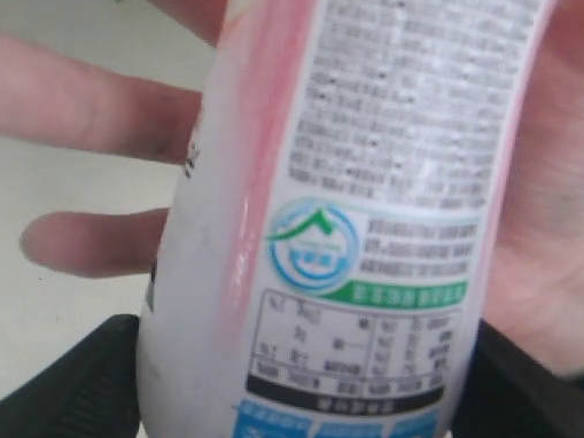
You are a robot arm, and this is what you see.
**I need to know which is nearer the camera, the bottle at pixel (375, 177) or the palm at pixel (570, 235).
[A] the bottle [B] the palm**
A

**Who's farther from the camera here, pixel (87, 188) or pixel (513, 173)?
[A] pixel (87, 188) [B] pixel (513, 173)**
A

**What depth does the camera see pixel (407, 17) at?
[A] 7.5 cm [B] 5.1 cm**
A

